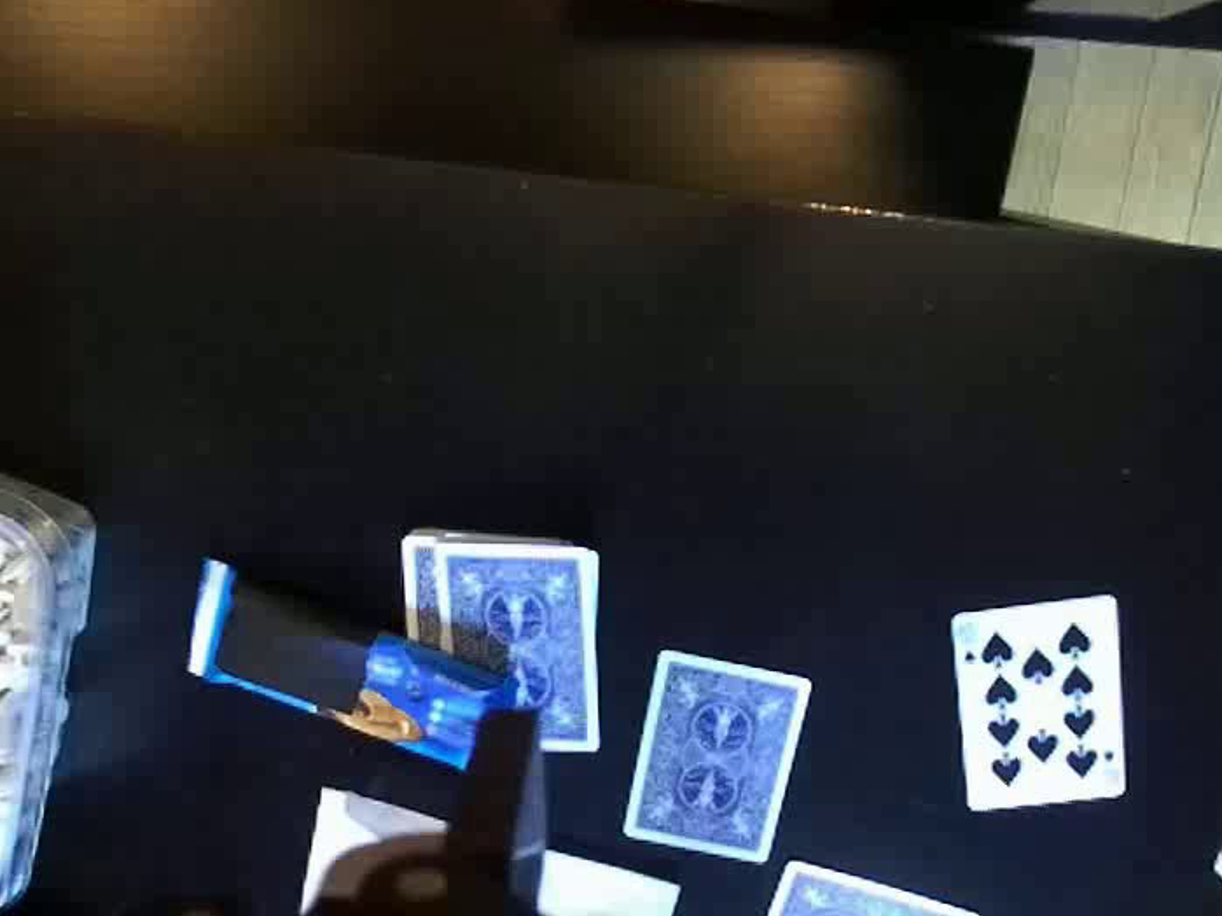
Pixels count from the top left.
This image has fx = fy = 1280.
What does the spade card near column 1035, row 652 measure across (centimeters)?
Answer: 6.5 centimeters
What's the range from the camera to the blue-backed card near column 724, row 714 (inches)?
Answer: 21.1 inches
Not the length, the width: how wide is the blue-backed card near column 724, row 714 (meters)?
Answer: 0.064 meters
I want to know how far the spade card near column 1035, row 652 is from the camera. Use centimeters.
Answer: 51.6 centimeters
